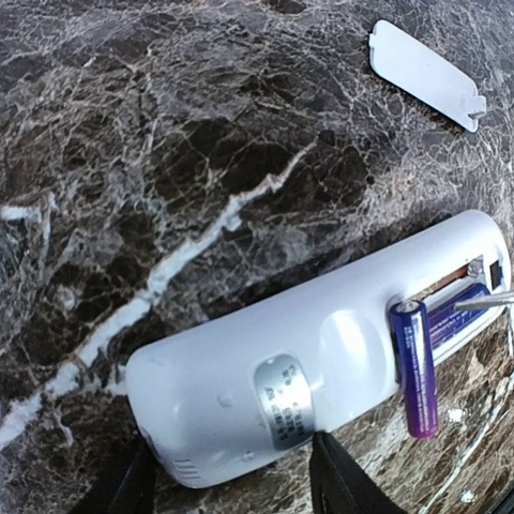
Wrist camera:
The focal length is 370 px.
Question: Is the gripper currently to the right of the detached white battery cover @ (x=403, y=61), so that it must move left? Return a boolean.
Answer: False

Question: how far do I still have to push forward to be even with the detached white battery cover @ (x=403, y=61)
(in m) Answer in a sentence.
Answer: The fingertips would draw level with the detached white battery cover @ (x=403, y=61) after a forward move of 0.073 meters.

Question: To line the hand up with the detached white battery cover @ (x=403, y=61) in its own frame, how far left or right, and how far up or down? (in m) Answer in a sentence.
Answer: Aligning the claw with the detached white battery cover @ (x=403, y=61) in the tool frame takes 0.065 meters right and 0.109 meters up.

